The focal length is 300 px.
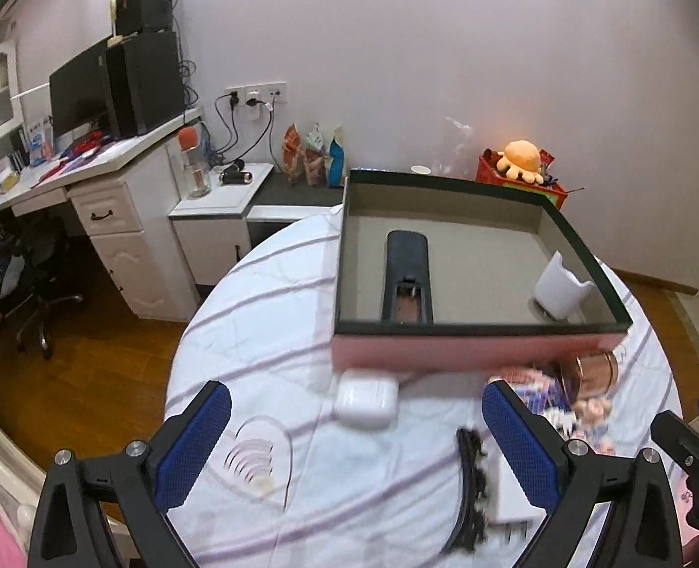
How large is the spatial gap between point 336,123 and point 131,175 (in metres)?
0.75

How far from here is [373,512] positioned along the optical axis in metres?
0.15

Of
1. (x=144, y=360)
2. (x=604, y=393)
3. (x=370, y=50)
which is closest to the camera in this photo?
(x=604, y=393)

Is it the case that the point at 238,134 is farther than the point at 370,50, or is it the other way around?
the point at 238,134

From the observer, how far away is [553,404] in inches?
7.20

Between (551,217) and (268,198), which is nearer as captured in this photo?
(551,217)

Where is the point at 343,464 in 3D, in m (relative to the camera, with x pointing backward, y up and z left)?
(-0.176, -0.119, 0.005)

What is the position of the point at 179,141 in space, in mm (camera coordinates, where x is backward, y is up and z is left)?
(-828, 486, 573)

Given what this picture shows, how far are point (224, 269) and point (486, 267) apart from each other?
3.325 feet

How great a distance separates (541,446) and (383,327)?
0.14 m

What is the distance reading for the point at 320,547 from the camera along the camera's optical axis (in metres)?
0.13

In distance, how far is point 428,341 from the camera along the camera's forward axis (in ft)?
0.66

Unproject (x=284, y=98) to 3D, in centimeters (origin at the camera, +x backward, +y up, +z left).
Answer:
(-98.7, 71.0, 24.9)

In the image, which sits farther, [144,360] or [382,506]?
[144,360]

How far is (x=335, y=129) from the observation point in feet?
3.26

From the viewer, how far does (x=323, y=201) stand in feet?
3.35

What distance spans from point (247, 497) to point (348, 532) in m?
0.07

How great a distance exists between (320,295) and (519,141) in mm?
1044

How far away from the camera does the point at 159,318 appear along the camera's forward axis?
43.89 inches

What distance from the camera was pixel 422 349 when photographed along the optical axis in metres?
0.21

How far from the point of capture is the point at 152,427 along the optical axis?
0.81 m

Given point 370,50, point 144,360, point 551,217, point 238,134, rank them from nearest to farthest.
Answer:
point 551,217 < point 370,50 < point 144,360 < point 238,134

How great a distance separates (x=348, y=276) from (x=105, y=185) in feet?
2.82
